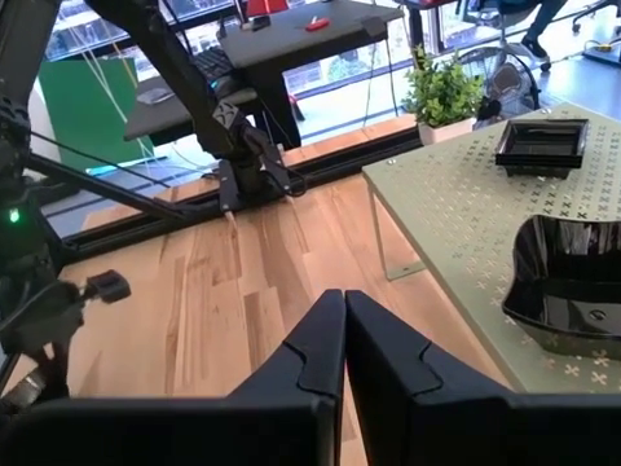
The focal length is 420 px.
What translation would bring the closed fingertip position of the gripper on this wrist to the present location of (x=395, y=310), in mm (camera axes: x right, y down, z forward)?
(85, 67, 361)

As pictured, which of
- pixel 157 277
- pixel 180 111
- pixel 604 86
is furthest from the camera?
pixel 604 86

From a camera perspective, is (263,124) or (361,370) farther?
(263,124)

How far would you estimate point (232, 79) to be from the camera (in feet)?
3.56

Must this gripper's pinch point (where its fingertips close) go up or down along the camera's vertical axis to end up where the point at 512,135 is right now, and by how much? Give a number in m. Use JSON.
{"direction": "up", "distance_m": 0.106}

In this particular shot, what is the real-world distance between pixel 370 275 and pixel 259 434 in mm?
498

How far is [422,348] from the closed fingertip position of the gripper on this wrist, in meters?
0.04

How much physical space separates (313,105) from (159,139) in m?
2.54

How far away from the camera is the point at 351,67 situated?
3.50 m

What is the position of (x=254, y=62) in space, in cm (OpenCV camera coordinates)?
(-14.0, -42.3, 104.2)

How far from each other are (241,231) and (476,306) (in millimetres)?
472

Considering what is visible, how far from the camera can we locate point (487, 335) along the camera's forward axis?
9.57 inches

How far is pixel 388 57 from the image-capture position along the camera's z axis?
345.1cm

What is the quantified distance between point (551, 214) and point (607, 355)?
13.4 cm

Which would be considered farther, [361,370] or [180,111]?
[180,111]

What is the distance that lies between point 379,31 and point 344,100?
235.3 cm

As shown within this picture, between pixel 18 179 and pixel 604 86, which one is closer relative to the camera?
pixel 18 179

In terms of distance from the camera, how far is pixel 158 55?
0.54 meters

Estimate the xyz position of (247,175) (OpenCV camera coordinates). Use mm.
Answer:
(-106, -97, 712)

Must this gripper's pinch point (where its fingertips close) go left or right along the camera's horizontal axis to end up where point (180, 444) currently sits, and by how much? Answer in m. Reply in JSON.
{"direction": "left", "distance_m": 0.021}

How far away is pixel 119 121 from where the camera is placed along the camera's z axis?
3.10 meters

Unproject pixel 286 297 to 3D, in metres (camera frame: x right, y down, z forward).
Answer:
(-0.030, 0.081, 0.530)

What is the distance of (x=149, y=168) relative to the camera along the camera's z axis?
312.1 centimetres

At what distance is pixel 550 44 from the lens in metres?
3.22

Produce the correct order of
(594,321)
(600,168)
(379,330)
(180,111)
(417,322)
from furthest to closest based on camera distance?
(180,111) > (417,322) > (600,168) > (594,321) > (379,330)

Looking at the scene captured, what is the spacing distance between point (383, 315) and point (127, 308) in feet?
1.89

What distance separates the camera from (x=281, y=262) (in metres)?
0.59
